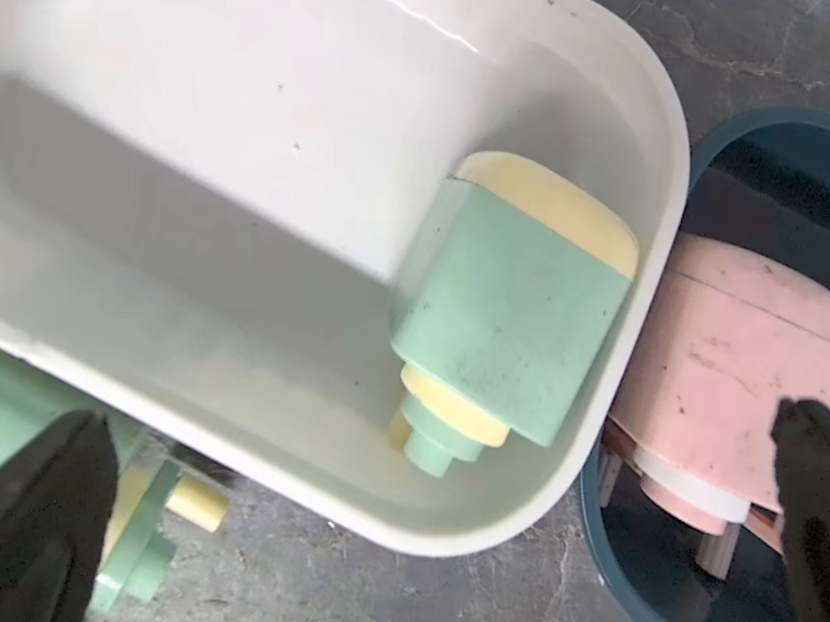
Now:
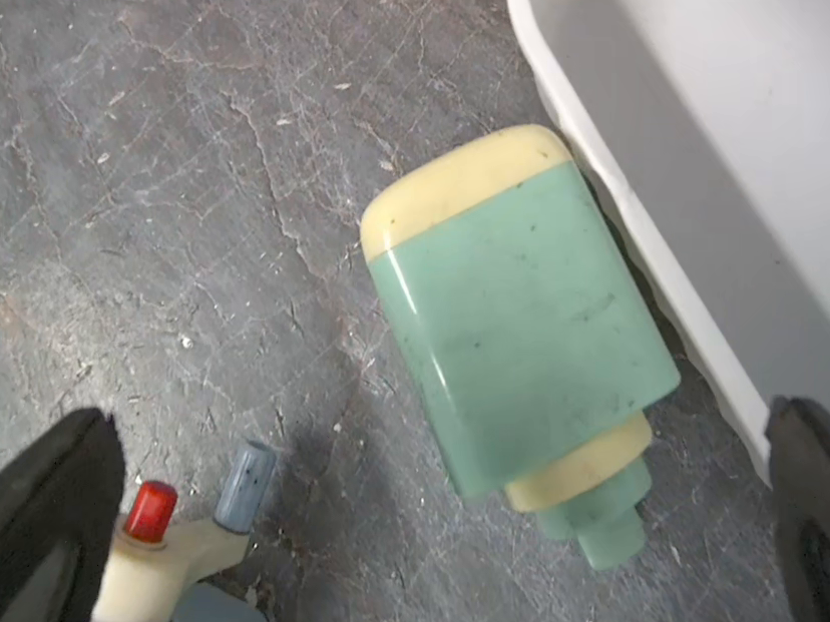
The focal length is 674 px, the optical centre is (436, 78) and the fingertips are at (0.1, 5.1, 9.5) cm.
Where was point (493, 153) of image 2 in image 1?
out of view
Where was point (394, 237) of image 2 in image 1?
out of view
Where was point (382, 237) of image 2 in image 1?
out of view
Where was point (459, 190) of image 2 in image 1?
out of view
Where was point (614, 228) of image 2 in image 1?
[36, 378]
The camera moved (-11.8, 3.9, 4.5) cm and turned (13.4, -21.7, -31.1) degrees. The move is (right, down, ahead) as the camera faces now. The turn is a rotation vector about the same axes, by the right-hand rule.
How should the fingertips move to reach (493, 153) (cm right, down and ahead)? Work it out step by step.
Same point in image 1: out of view, so can't triangulate
Depth by eye ≈ 15.8 cm
Right of the camera ≈ 1.3 cm
Down from the camera ≈ 1.6 cm
Offset = (right, down, depth) - fingertips = (1.3, 1.6, 15.8) - (0.1, 5.1, 9.5) = (1.2, -3.5, 6.3) cm
Between the fingers? no
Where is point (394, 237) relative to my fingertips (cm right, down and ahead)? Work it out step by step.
Same point in image 1: out of view, so can't triangulate
Depth by eye ≈ 15.2 cm
Right of the camera ≈ -1.0 cm
Down from the camera ≈ 3.4 cm
Offset = (right, down, depth) - fingertips = (-1.0, 3.4, 15.2) - (0.1, 5.1, 9.5) = (-1.1, -1.7, 5.7) cm
Between the fingers? no
